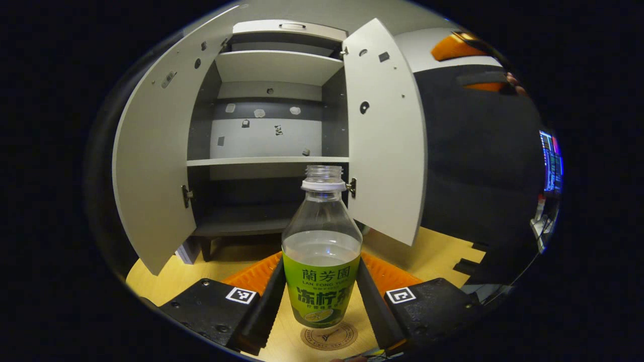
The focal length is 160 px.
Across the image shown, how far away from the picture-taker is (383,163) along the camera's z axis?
1.105 ft

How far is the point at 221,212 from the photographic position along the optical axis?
1.537 feet

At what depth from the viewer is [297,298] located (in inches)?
3.86

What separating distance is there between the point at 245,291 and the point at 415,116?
353 mm

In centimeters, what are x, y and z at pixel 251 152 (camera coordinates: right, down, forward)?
(-28.0, -14.1, 59.1)

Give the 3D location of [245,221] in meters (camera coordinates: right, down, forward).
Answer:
(-0.223, 0.128, 0.424)

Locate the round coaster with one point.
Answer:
(329,337)

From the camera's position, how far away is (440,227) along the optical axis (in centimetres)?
79.7

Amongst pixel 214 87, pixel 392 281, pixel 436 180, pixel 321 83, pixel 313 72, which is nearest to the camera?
pixel 392 281

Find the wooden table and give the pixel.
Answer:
[443, 251]

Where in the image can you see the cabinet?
(271, 166)

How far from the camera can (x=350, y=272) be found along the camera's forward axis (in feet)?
0.325

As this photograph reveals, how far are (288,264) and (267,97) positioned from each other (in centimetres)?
71.6

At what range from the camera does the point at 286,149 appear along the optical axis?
649 millimetres

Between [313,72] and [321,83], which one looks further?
[321,83]

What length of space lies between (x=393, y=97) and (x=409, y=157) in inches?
6.13

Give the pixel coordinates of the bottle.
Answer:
(322,251)

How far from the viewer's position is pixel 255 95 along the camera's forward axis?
55.7cm

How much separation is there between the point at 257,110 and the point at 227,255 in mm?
633

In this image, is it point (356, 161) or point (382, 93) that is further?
point (356, 161)

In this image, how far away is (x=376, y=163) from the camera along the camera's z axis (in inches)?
14.11
